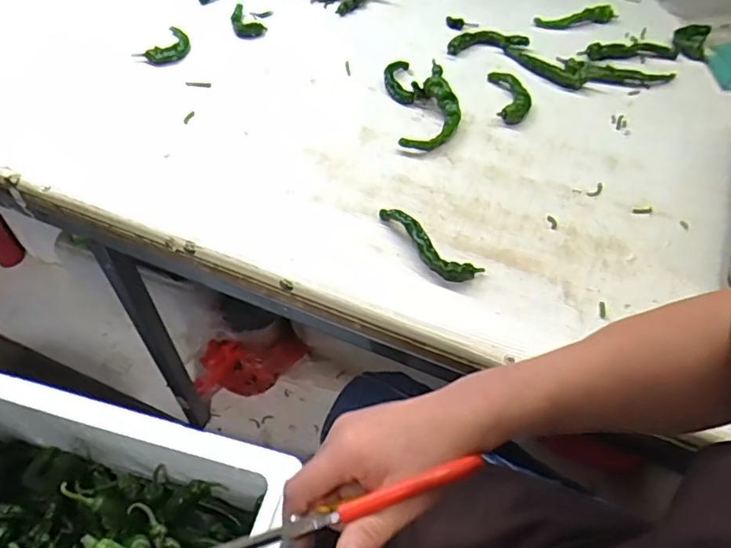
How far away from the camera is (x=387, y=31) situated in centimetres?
92.9

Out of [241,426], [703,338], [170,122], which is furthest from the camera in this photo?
[241,426]

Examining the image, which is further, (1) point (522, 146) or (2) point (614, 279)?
(1) point (522, 146)

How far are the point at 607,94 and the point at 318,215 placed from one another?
0.50m

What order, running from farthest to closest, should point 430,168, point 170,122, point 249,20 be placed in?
point 249,20
point 170,122
point 430,168

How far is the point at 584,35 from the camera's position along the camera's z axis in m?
0.94

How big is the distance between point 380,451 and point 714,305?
10.18 inches

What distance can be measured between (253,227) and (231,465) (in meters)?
0.28

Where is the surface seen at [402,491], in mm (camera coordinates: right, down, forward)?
(21, 125, 325)

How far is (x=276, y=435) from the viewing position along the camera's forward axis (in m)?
1.15

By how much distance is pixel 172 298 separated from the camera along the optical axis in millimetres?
1063

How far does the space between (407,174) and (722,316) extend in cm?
42.0

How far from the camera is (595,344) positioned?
395 mm

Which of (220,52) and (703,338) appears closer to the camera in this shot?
(703,338)

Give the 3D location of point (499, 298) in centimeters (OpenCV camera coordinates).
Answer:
(14.4, 2.6, 61.1)

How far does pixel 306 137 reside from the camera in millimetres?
753

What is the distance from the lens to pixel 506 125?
2.588ft

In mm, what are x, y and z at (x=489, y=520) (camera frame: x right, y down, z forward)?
(110, 218, 499)

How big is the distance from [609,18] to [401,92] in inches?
17.76

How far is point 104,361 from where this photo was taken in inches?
49.65

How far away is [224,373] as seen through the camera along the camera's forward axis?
113.7 cm

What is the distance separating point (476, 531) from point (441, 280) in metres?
0.25

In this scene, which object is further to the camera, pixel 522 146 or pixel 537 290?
pixel 522 146
